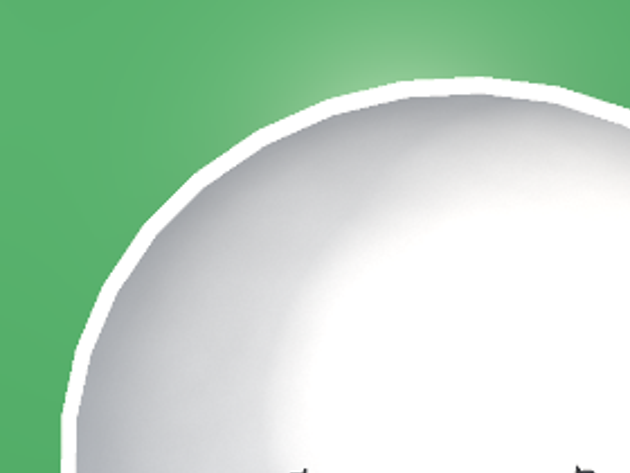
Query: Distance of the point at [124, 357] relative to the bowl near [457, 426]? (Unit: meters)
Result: I get 0.095 m.
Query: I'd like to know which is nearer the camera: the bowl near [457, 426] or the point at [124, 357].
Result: That would be the point at [124, 357].
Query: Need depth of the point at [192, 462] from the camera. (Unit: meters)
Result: Its depth is about 0.201 m.
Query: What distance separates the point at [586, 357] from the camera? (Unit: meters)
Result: 0.206 m from the camera.
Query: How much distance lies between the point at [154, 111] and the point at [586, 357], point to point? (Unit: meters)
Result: My estimate is 0.135 m.
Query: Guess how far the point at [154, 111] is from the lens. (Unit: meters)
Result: About 0.215 m from the camera.
